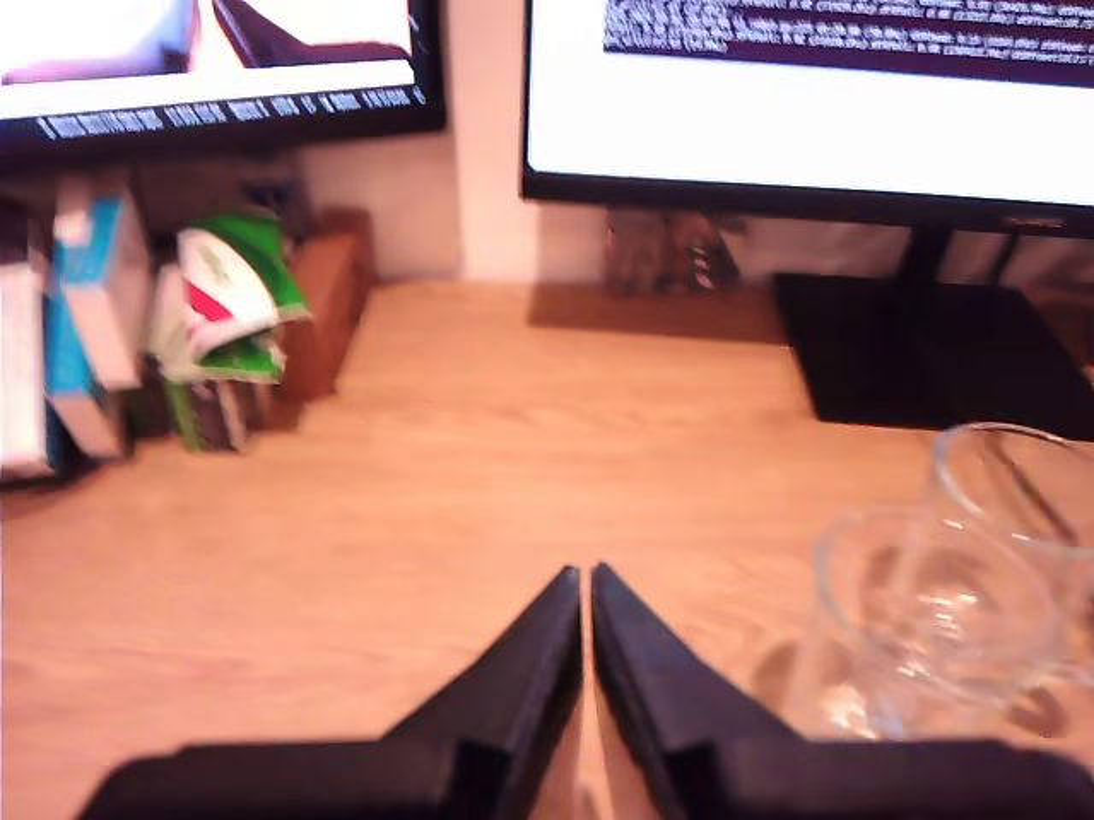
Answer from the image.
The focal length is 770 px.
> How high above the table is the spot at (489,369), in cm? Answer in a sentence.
Its height is 0.0 cm.
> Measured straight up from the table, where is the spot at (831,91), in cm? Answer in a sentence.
It's 17.3 cm up.
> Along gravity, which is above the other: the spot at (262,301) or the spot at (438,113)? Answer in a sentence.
The spot at (438,113) is higher.
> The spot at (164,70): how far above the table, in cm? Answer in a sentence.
Its height is 16.5 cm.
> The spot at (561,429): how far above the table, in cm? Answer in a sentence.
It's 0.0 cm up.
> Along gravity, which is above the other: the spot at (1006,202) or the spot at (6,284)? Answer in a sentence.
It's the spot at (1006,202).
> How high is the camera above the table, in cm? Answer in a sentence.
It's 27.0 cm up.
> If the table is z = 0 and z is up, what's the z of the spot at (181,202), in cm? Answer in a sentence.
Its height is 6.0 cm.
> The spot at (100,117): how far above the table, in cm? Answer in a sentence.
Its height is 14.5 cm.
